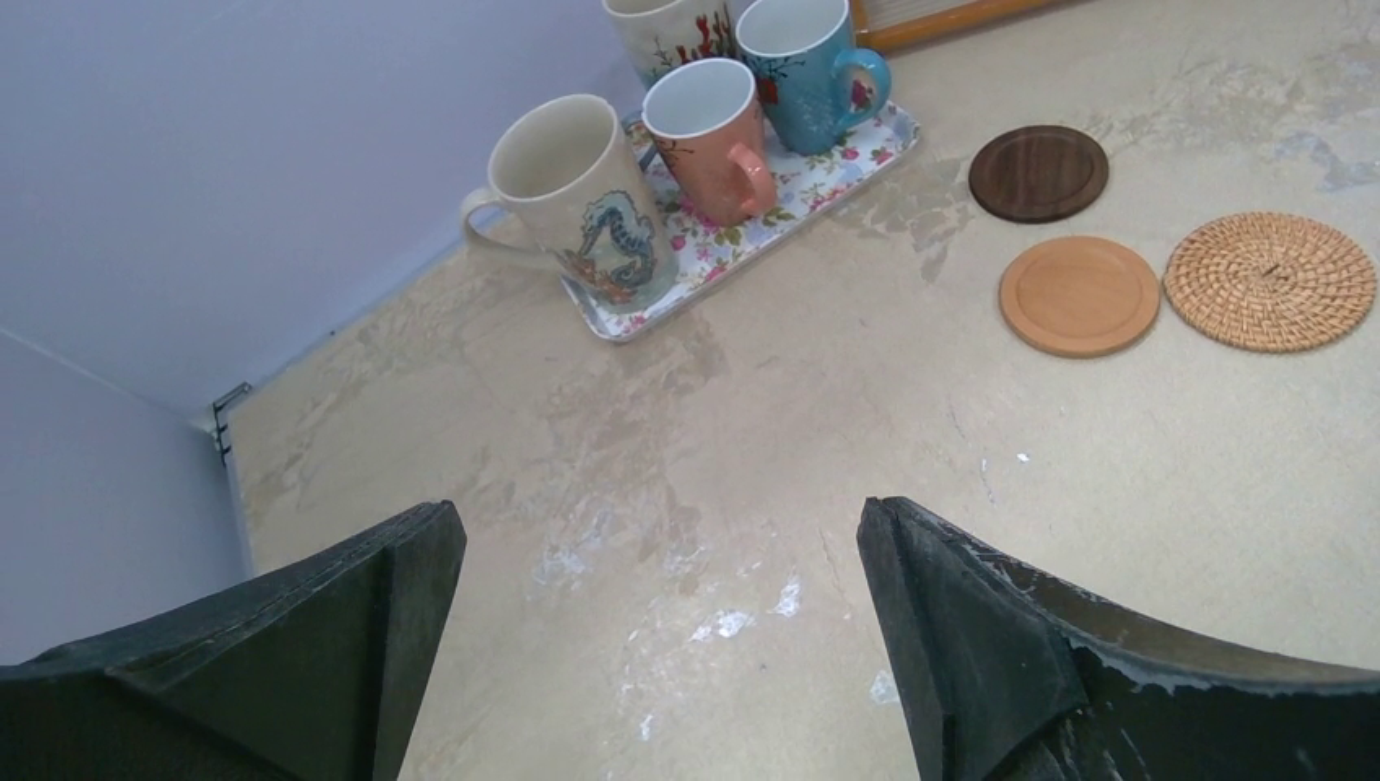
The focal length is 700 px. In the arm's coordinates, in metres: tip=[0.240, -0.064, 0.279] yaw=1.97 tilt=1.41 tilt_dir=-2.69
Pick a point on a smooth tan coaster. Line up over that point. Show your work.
Smooth tan coaster: pixel (1079, 285)
Going straight down, the gripper lands at: (844, 711)
Error right in the image: about 0.174 m
Error up in the image: about 0.235 m
Image right, in the arm's axes = (cos(yaw), sin(yaw)) = (cos(1.97), sin(1.97)) = (-0.389, 0.921)
Image up, in the arm's axes = (-sin(yaw), cos(yaw)) = (-0.921, -0.389)
Move = error right * image right + error up * image up = 0.174 * (-0.389, 0.921) + 0.235 * (-0.921, -0.389) = (-0.284, 0.069) m
New position = tip + move = (0.240, -0.064) + (-0.284, 0.069) = (-0.044, 0.005) m
Length of the move = sqrt((-0.284)^2 + 0.069^2) = 0.292 m
Already lined up (within 0.02 m)? 0.292 >= 0.02, so no
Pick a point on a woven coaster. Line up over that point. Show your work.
Woven coaster: pixel (1271, 275)
Going straight down, the gripper lands at: (844, 711)
Error right in the image: about 0.273 m
Error up in the image: about 0.217 m
Image right, in the arm's axes = (cos(yaw), sin(yaw)) = (cos(1.97), sin(1.97)) = (-0.389, 0.921)
Image up, in the arm's axes = (-sin(yaw), cos(yaw)) = (-0.921, -0.389)
Move = error right * image right + error up * image up = 0.273 * (-0.389, 0.921) + 0.217 * (-0.921, -0.389) = (-0.306, 0.167) m
New position = tip + move = (0.240, -0.064) + (-0.306, 0.167) = (-0.066, 0.103) m
Length of the move = sqrt((-0.306)^2 + 0.167^2) = 0.349 m
Already lined up (within 0.02 m)? 0.349 >= 0.02, so no
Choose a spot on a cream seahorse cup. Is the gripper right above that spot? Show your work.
Cream seahorse cup: pixel (558, 139)
Going straight down, the gripper lands at: (844, 711)
Error right in the image: about -0.134 m
Error up in the image: about 0.343 m
Image right, in the arm's axes = (cos(yaw), sin(yaw)) = (cos(1.97), sin(1.97)) = (-0.389, 0.921)
Image up, in the arm's axes = (-sin(yaw), cos(yaw)) = (-0.921, -0.389)
Move = error right * image right + error up * image up = -0.134 * (-0.389, 0.921) + 0.343 * (-0.921, -0.389) = (-0.264, -0.257) m
New position = tip + move = (0.240, -0.064) + (-0.264, -0.257) = (-0.024, -0.321) m
Length of the move = sqrt((-0.264)^2 + (-0.257)^2) = 0.368 m
Lined up (within 0.02 m)? 0.368 >= 0.02, so no
